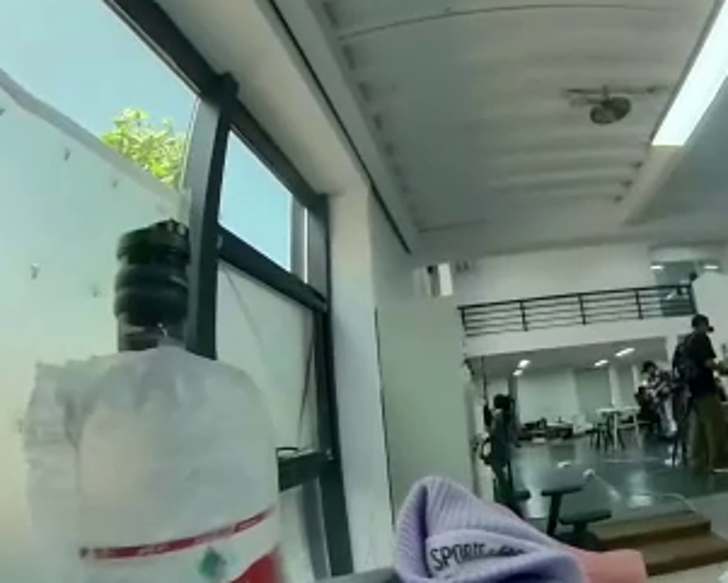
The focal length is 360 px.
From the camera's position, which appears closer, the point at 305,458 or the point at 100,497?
the point at 100,497

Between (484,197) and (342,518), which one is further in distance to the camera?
(484,197)

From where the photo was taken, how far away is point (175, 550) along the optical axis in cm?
23.8

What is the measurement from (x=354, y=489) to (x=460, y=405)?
69.4cm

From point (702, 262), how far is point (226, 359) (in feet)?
15.883

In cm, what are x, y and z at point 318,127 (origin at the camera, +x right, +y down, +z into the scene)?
(-22.5, -77.1, 174.3)

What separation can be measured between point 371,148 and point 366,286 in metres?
0.765

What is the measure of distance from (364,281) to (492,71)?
1279mm

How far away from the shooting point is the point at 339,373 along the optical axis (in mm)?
1881

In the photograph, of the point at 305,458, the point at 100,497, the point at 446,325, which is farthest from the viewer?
the point at 446,325

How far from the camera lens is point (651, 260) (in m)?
3.481

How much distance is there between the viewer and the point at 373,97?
1958 mm

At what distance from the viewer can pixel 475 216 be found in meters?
3.078

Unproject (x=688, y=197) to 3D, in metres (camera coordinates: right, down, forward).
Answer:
(2.673, -0.984, 2.451)

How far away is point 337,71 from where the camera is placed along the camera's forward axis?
5.130 feet

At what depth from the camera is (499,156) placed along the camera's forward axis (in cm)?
235.4

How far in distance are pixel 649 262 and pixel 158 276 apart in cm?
464.1

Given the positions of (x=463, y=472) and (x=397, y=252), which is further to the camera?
(x=397, y=252)

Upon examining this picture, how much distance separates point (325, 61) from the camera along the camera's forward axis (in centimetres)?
151.1

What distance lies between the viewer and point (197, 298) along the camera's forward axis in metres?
1.104

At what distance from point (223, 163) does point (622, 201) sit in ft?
9.706

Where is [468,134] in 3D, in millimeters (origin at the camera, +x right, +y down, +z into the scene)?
(600, -987, 2194)

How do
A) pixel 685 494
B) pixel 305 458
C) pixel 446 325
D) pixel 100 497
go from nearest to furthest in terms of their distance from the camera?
pixel 100 497 → pixel 305 458 → pixel 446 325 → pixel 685 494
